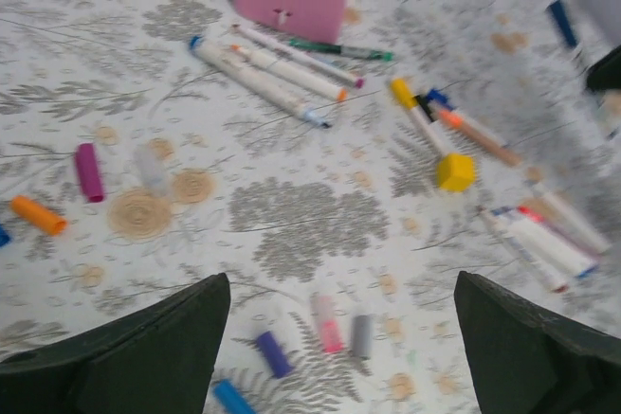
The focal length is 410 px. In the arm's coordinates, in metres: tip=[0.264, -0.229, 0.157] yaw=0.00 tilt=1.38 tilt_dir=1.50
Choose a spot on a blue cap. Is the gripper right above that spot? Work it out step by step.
Blue cap: pixel (239, 409)
Spot straight below the gripper: (269, 356)
Error right in the picture ≈ -0.015 m
Error up in the picture ≈ -0.033 m
Picture right, in the arm's axes = (cos(yaw), sin(yaw)) = (cos(0.00), sin(0.00)) = (1.000, 0.000)
Picture up, in the arm's axes = (-sin(yaw), cos(yaw)) = (0.000, 1.000)
Move = error right × picture right + error up × picture up = -0.015 × (1.000, 0.000) + (-0.033) × (0.000, 1.000) = (-0.015, -0.033) m
Target = tip + move = (0.264, -0.229) + (-0.015, -0.033) = (0.249, -0.262) m
Length of the move = √((-0.015)² + (-0.033)²) = 0.036 m
Lined up (within 0.02 m)? 0.036 ≥ 0.02, so no
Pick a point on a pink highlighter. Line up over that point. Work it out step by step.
Pink highlighter: pixel (322, 303)
Spot straight below the gripper: (269, 356)
Error right in the picture ≈ 0.035 m
Error up in the picture ≈ 0.040 m
Picture right, in the arm's axes = (cos(yaw), sin(yaw)) = (cos(0.00), sin(0.00)) = (1.000, 0.000)
Picture up, in the arm's axes = (-sin(yaw), cos(yaw)) = (0.000, 1.000)
Move = error right × picture right + error up × picture up = 0.035 × (1.000, 0.000) + 0.040 × (0.000, 1.000) = (0.035, 0.040) m
Target = tip + move = (0.264, -0.229) + (0.035, 0.040) = (0.299, -0.189) m
Length of the move = √(0.035² + 0.040²) = 0.053 m
Lined up already (within 0.02 m)? 0.053 ≥ 0.02, so no
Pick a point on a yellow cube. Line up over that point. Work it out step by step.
Yellow cube: pixel (457, 166)
Spot straight below the gripper: (269, 356)
Error right in the picture ≈ 0.152 m
Error up in the picture ≈ 0.177 m
Picture right, in the arm's axes = (cos(yaw), sin(yaw)) = (cos(0.00), sin(0.00)) = (1.000, 0.000)
Picture up, in the arm's axes = (-sin(yaw), cos(yaw)) = (0.000, 1.000)
Move = error right × picture right + error up × picture up = 0.152 × (1.000, 0.000) + 0.177 × (0.000, 1.000) = (0.152, 0.177) m
Target = tip + move = (0.264, -0.229) + (0.152, 0.177) = (0.416, -0.052) m
Length of the move = √(0.152² + 0.177²) = 0.233 m
Lined up already (within 0.02 m)? 0.233 ≥ 0.02, so no
